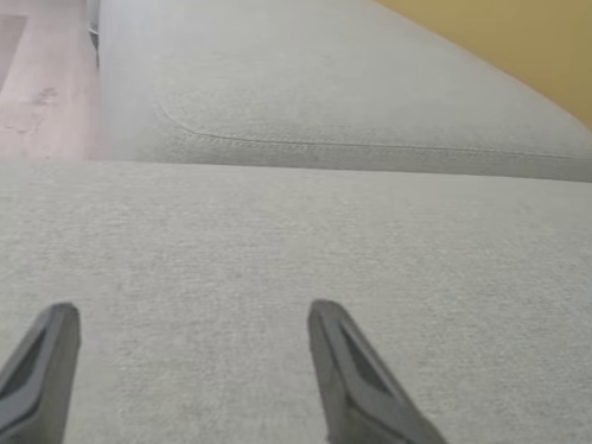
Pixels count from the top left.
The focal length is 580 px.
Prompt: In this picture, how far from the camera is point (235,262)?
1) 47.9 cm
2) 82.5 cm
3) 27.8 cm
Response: 3

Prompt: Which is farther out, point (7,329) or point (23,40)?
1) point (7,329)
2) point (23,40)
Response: 2

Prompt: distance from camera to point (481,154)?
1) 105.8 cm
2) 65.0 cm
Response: 2

